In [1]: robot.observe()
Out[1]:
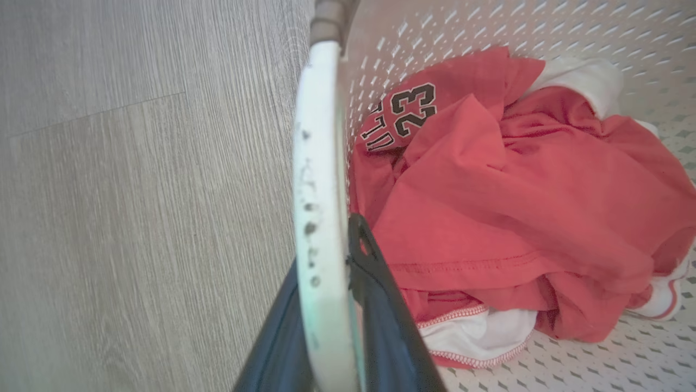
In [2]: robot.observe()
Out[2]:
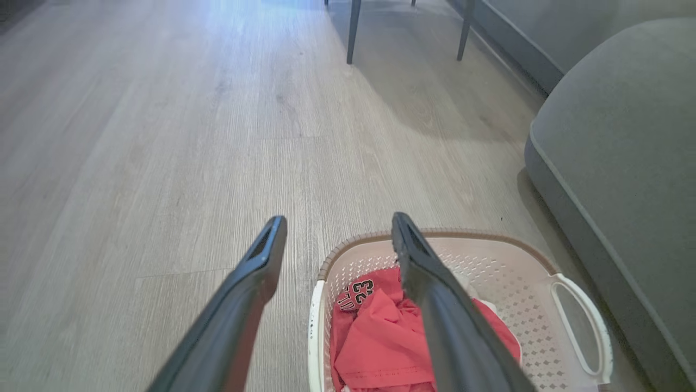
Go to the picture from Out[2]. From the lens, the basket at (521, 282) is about 353 mm away.
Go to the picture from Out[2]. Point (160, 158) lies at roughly 598 mm from the camera.
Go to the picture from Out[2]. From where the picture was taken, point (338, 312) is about 380 mm away.
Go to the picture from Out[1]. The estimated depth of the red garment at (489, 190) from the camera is 134 mm.
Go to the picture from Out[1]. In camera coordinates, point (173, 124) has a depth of 249 mm.
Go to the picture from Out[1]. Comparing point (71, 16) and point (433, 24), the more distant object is point (71, 16).
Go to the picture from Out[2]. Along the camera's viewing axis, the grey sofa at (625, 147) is 354 mm out.
